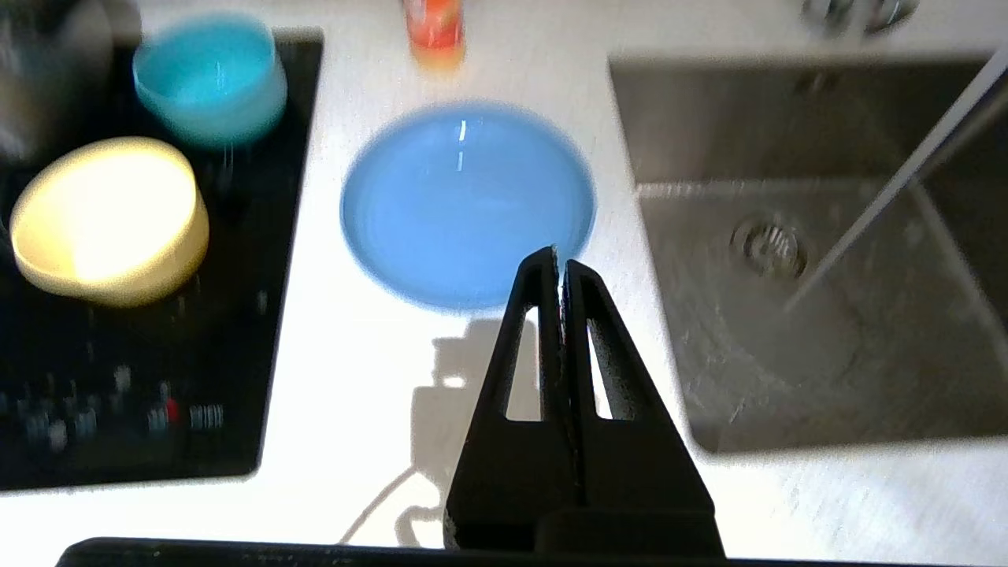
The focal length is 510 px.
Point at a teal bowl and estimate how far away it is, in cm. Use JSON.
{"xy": [211, 79], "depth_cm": 46.5}
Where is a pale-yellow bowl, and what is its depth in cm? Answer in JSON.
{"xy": [105, 219], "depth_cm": 38.4}
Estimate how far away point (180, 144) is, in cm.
43.5
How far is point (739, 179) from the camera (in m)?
0.694
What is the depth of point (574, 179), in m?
0.431
